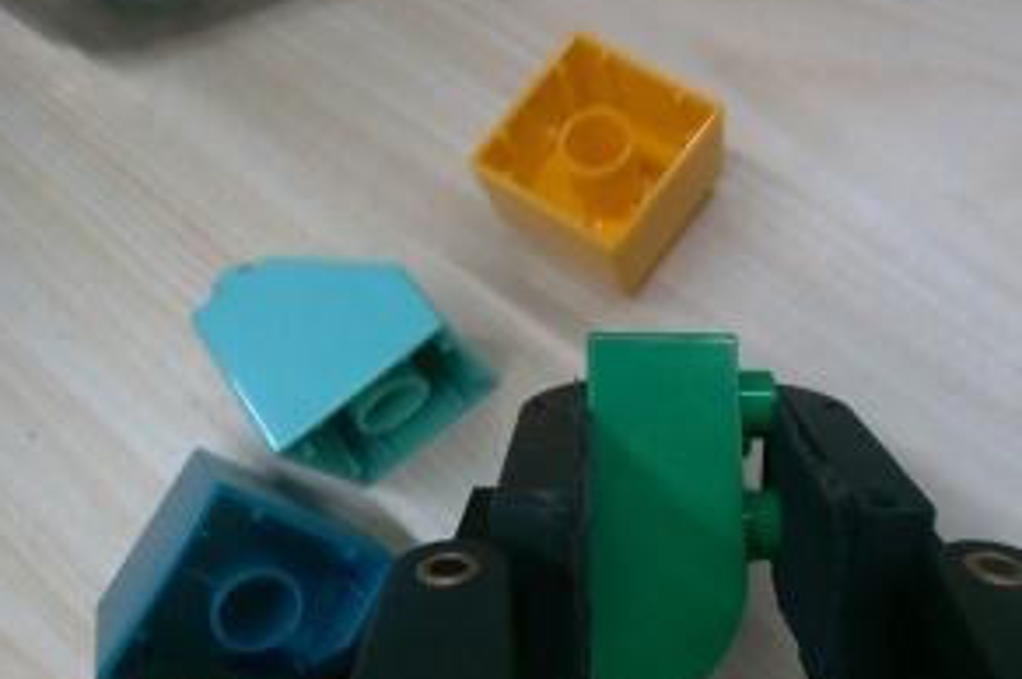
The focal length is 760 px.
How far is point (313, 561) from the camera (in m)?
0.126
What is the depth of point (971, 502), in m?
0.127
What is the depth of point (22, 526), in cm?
14.8
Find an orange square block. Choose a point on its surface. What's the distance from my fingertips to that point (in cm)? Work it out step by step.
Where the fingertips would meet: at (674, 439), depth ≈ 11.2 cm
Orange square block: at (596, 159), depth ≈ 13.5 cm
Ahead = object depth - fingertip depth = 13.5 - 11.2 = 2.3 cm
Right of the fingertips ≈ -1.2 cm
Down from the fingertips ≈ -4.8 cm
Distance = √(ahead² + right² + down²) = √(2.3² + (-1.2)² + (-4.8)²) = 5.5 cm
